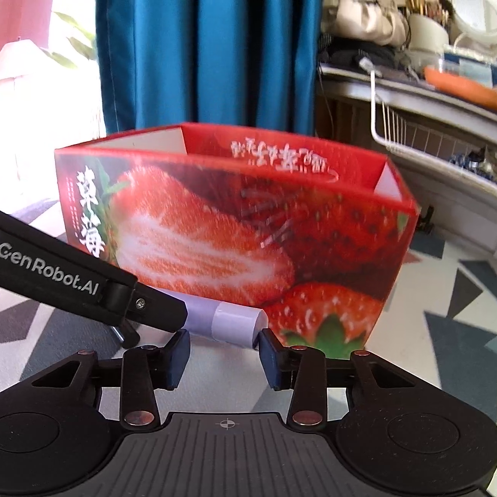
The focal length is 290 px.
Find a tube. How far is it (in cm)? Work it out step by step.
Position in the image: (233, 323)
Edge pixels: (207, 338), (215, 300)
Size in pixels = sqrt((215 - 207)**2 + (338 - 300)**2) = 39 px
Real size ~ 2.0 cm
Depth = focal length * real size / size in pixels = 290 * 2.0 / 39 = 14.9 cm
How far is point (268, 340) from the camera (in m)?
0.12
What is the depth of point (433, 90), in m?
0.27
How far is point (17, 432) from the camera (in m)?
0.04
